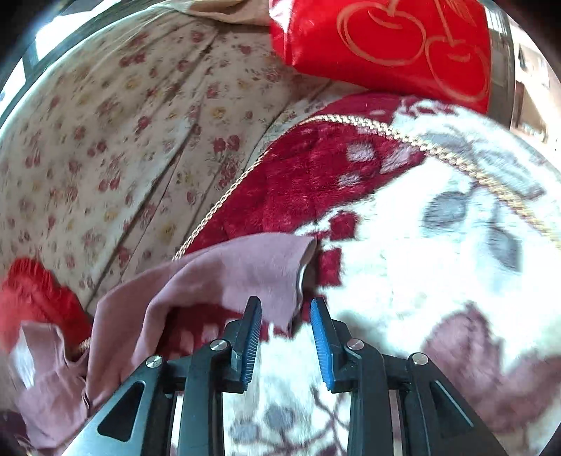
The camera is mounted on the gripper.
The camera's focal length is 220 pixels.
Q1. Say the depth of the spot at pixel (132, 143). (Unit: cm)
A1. Somewhere near 26.5 cm.

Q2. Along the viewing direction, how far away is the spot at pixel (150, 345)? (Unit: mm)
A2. I'd say 181 mm.

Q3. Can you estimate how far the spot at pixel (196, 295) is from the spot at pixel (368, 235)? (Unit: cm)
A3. Around 16.2 cm.

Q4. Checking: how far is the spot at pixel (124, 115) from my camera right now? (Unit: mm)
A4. Around 243 mm.

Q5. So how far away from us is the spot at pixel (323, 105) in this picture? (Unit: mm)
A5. It's about 293 mm away.

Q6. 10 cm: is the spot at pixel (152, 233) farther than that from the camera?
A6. yes

